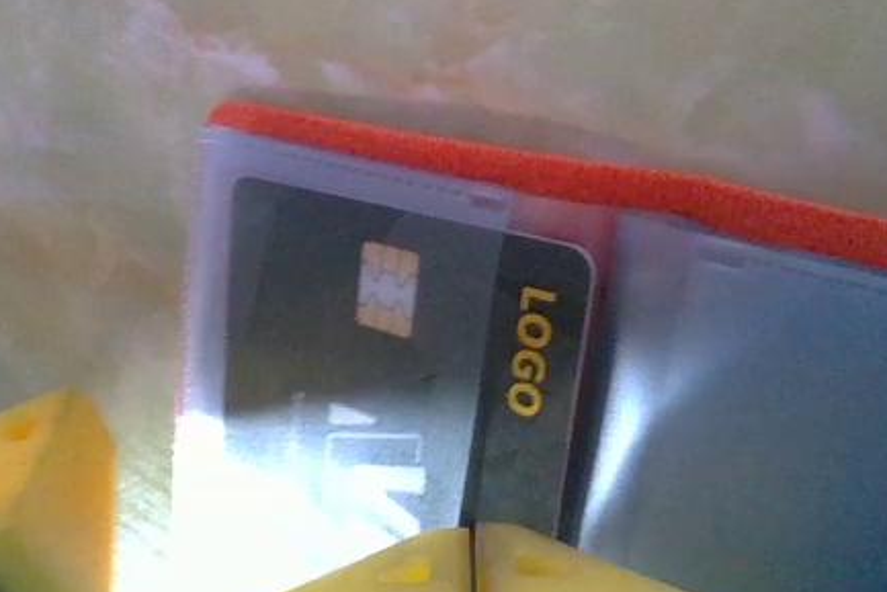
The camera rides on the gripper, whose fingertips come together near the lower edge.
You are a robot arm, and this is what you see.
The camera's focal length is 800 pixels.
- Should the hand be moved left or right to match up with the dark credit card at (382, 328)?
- Left.
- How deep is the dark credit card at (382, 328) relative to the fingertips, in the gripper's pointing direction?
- 26 millimeters.
